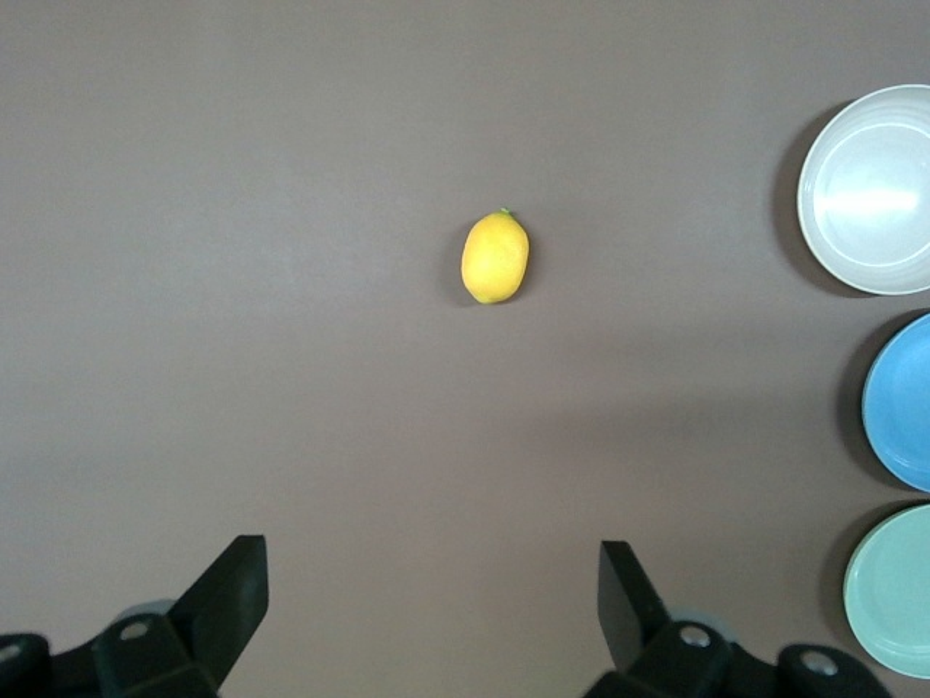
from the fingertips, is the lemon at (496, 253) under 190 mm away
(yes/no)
no
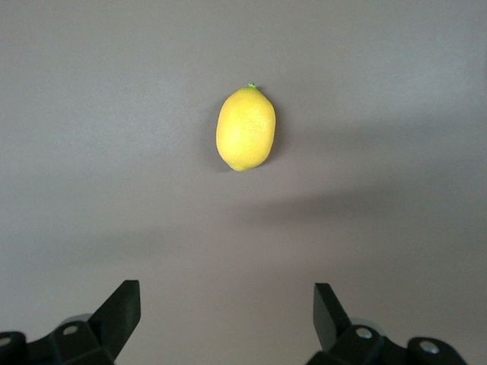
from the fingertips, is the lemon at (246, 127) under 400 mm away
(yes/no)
yes
